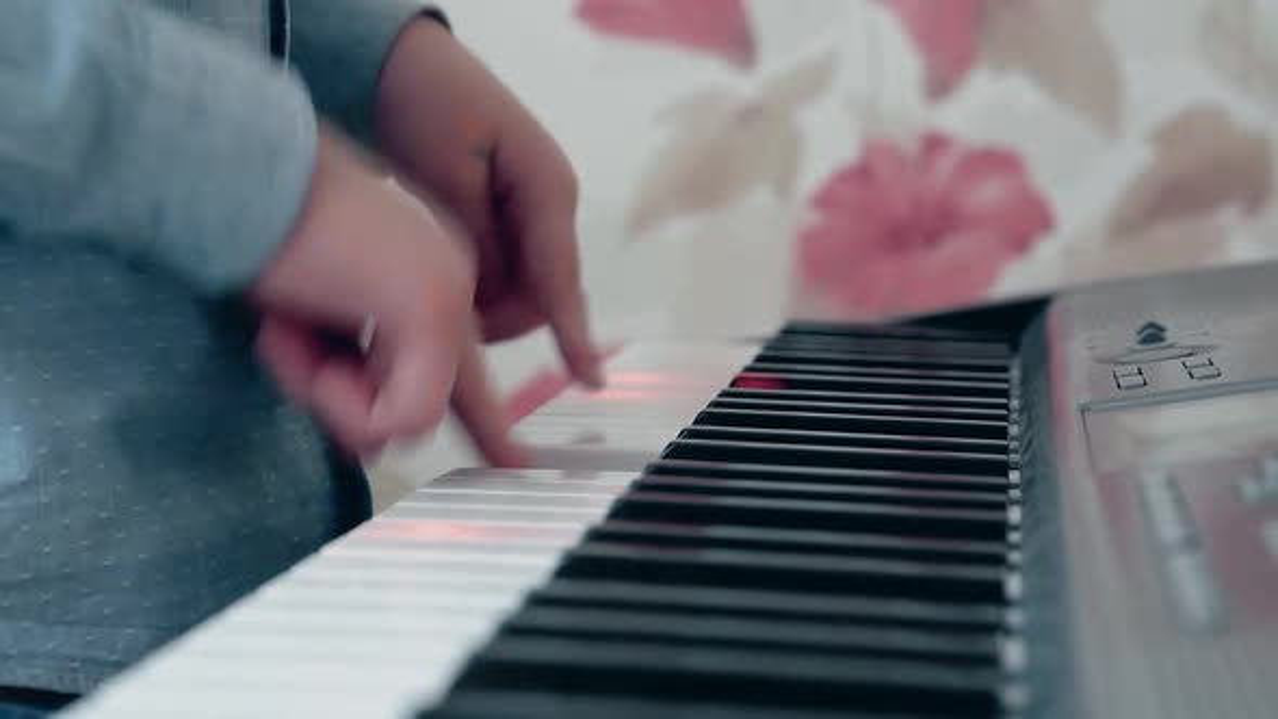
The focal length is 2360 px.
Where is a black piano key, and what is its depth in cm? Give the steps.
Pixel: (754, 633)
Endpoints: (512, 620), (997, 650)
Apparent size = √((997 − 512)² + (650 − 620)²) = 486 px
True size ≈ 8.0 cm
Depth = focal length × true size ÷ apparent size = 2360 × 8.0 ÷ 486 = 38.8 cm
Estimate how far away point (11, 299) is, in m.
0.535
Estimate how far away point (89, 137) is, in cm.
45.2
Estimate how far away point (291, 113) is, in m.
0.472
